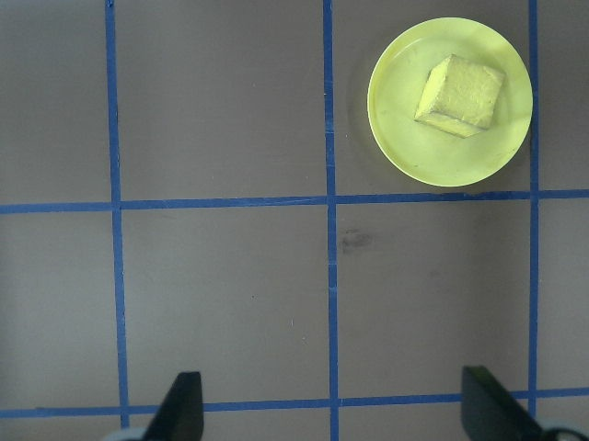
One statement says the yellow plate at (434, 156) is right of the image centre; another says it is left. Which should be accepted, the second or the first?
the first
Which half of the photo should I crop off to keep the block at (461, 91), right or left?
left
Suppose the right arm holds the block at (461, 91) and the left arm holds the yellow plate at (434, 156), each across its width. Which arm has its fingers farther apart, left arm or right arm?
left arm
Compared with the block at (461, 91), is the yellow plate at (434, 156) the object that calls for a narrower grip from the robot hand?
no
